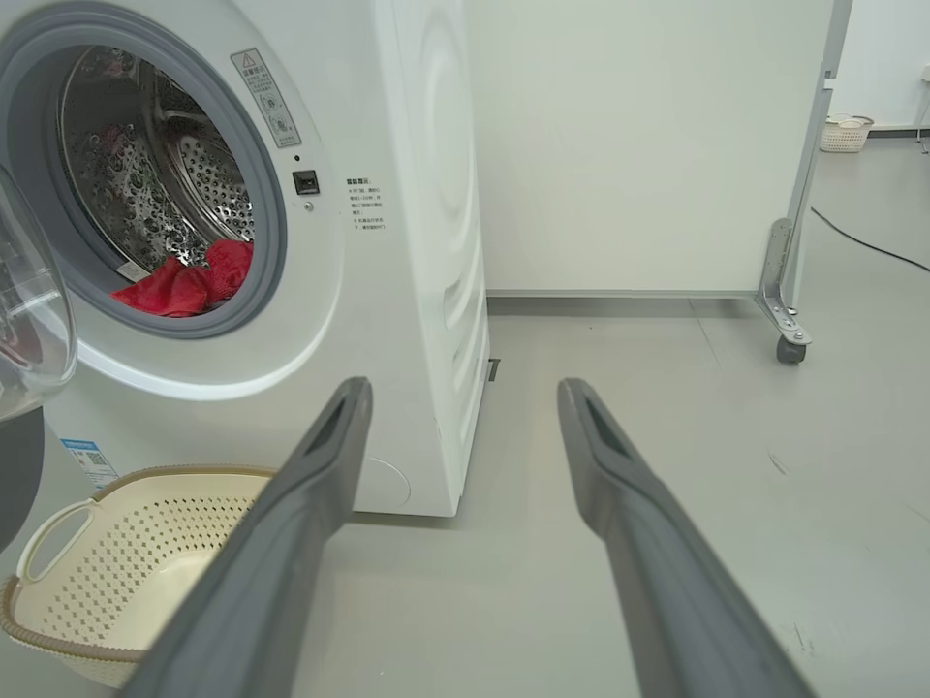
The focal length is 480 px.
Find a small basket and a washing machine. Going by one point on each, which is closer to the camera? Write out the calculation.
Small basket: pixel (85, 612), depth ≈ 53.1 cm
Washing machine: pixel (323, 168), depth ≈ 42.3 cm
Comparison: 42.3 < 53.1
Closer: washing machine
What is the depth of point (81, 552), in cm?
54.2
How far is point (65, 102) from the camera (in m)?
0.521
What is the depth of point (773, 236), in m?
0.891
